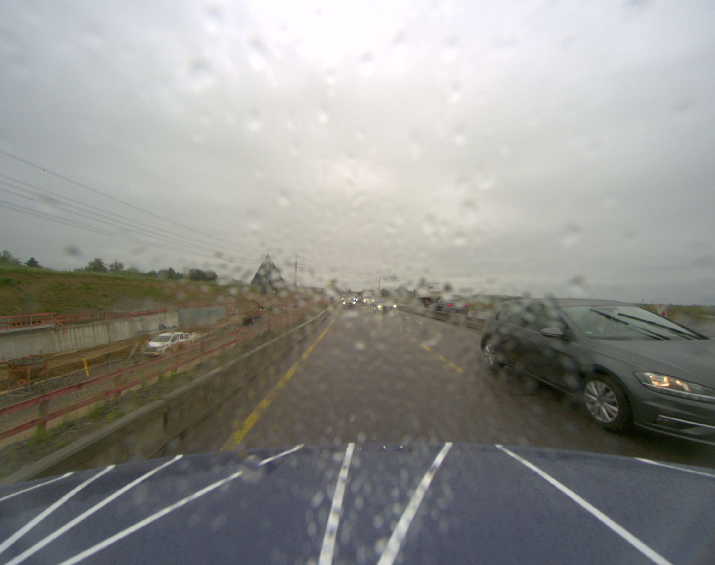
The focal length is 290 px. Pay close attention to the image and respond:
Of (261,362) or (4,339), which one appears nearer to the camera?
(261,362)

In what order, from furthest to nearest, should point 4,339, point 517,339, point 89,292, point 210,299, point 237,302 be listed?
point 237,302 → point 210,299 → point 89,292 → point 4,339 → point 517,339

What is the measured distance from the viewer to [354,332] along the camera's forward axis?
44.1ft

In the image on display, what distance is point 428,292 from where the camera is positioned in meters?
36.4

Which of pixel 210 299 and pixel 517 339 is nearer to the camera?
pixel 517 339

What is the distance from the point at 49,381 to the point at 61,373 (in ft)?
7.33

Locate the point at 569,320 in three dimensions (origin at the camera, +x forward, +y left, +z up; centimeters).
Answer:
(567, -417, -75)

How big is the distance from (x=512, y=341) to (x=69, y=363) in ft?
102

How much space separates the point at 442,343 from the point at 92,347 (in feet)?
126

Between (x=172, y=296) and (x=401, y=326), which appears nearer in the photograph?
(x=401, y=326)

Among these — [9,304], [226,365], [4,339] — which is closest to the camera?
[226,365]

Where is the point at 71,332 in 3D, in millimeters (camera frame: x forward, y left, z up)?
(29579, 30067, -5233)

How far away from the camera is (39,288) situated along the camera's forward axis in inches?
1291

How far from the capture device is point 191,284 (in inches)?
2673

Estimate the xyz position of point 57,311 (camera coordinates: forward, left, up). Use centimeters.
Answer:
(3131, 3329, -323)

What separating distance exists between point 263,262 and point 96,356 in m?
25.6

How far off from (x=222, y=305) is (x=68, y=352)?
36.3 metres

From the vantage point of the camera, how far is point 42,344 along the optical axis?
26.6m

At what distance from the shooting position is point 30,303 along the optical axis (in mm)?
30101

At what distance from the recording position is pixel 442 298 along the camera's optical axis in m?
36.2

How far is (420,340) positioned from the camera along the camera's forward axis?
10.6 m

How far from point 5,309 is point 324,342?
37011 millimetres

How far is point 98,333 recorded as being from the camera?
32563 mm
